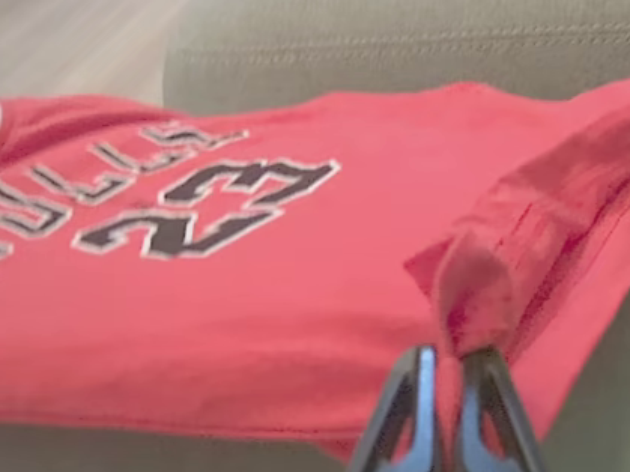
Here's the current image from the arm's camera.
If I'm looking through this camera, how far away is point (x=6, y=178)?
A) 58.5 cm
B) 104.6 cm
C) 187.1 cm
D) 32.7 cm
D
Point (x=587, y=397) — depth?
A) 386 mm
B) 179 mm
B
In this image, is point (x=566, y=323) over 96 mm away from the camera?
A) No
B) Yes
B
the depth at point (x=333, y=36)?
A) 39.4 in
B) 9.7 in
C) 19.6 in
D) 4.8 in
C
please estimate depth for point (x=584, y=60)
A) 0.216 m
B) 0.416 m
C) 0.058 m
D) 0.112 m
B
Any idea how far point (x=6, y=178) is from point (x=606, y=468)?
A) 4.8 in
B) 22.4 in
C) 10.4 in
C
